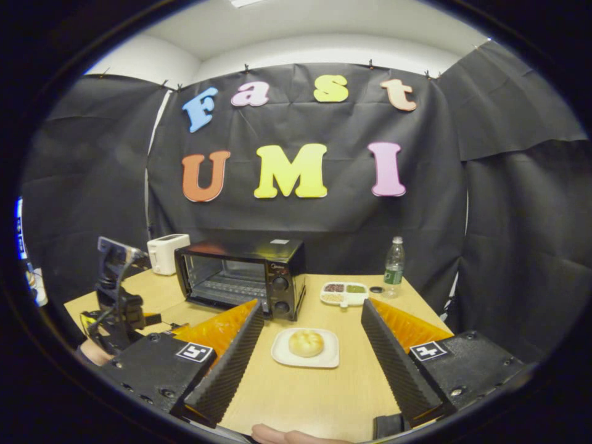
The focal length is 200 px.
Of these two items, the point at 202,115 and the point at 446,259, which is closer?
the point at 446,259

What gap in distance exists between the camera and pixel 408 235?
81.1 centimetres

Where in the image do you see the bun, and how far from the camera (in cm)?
(306,343), 30.6 cm

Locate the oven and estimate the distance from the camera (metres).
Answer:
(241, 277), 0.625 metres

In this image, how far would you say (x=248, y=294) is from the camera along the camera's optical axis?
20.34 inches

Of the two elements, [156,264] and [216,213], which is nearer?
[156,264]

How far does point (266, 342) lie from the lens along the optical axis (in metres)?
0.357

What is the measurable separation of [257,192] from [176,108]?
0.982 metres

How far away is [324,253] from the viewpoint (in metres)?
0.882

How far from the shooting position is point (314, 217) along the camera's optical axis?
889 mm

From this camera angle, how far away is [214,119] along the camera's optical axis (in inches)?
36.62

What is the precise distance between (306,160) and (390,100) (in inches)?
25.27

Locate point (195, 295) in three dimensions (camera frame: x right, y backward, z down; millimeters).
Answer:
(-299, -480, 237)

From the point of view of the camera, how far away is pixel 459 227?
729mm

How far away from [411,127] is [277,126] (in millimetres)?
704

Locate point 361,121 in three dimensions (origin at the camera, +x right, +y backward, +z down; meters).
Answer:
(0.323, -0.842, -0.585)

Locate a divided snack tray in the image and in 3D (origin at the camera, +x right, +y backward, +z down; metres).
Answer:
(344, 293), at (0.147, -0.559, 0.253)

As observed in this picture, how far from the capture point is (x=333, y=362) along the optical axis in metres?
0.273

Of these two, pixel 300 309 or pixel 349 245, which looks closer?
pixel 300 309

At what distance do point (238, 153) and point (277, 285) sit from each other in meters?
0.815
